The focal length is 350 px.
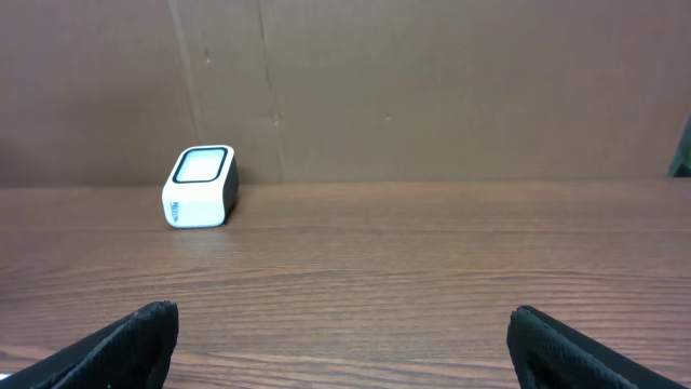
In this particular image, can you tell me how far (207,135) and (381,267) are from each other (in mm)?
414

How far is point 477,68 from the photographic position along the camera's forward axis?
0.541 m

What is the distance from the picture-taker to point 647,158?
571 mm

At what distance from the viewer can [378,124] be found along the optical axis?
594 millimetres

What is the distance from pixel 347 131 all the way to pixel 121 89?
0.408m

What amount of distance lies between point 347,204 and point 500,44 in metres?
0.336

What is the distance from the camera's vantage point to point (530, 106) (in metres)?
0.556

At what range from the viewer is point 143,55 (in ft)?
1.925

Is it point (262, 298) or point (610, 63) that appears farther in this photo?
point (610, 63)

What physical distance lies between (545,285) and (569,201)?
229 millimetres

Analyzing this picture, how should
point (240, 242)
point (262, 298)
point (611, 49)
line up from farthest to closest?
point (611, 49)
point (240, 242)
point (262, 298)

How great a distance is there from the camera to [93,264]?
44.6cm

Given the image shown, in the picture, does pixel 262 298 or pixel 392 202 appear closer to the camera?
pixel 262 298

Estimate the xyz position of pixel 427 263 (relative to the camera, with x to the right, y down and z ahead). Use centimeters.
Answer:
(10.0, 8.3, 41.4)

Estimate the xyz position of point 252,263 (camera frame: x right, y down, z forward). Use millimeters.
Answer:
(-112, 86, 433)

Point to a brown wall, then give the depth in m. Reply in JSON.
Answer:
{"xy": [433, 88], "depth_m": 0.561}

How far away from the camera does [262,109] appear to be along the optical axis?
0.604 metres

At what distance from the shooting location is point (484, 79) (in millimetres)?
547

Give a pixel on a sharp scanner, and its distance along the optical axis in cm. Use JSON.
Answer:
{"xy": [202, 186], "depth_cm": 50.5}
